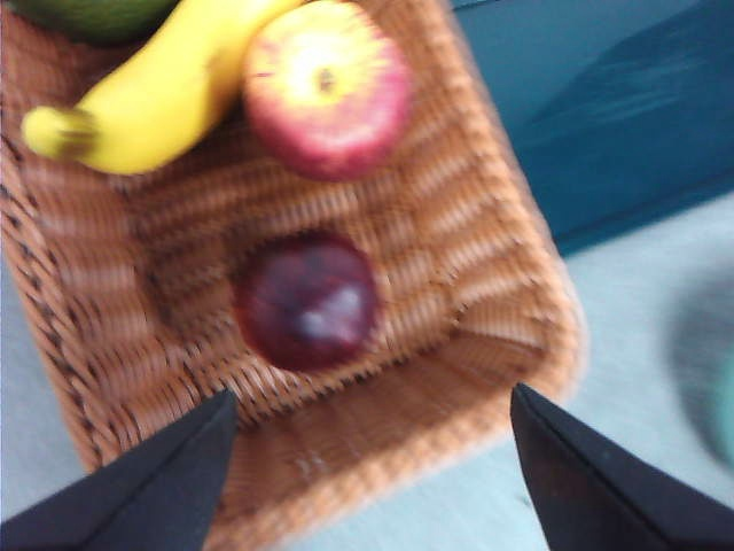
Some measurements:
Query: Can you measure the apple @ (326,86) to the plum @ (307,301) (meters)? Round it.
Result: Close to 0.08 m.
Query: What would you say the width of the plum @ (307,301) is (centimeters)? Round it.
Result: The plum @ (307,301): about 6 cm.
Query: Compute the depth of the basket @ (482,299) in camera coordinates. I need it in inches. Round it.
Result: About 10 in.
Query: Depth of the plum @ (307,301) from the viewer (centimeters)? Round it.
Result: It's 19 cm away.
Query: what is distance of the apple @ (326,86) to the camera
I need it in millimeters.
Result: 204 mm from the camera.
